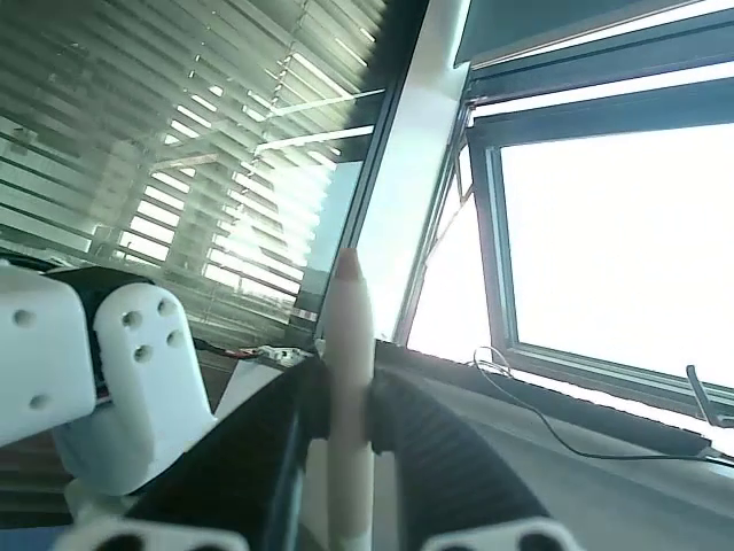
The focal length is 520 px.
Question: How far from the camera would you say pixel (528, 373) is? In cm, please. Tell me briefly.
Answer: Relative to the camera, pixel (528, 373) sits at a depth of 99.7 centimetres.

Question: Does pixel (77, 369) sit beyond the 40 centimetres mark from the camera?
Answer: No

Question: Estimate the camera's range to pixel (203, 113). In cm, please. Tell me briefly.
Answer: Pixel (203, 113) sits 73.4 centimetres from the camera.

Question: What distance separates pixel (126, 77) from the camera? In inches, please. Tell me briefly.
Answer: Pixel (126, 77) appears at a camera distance of 26.1 inches.

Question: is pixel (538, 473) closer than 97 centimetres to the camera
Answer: Yes

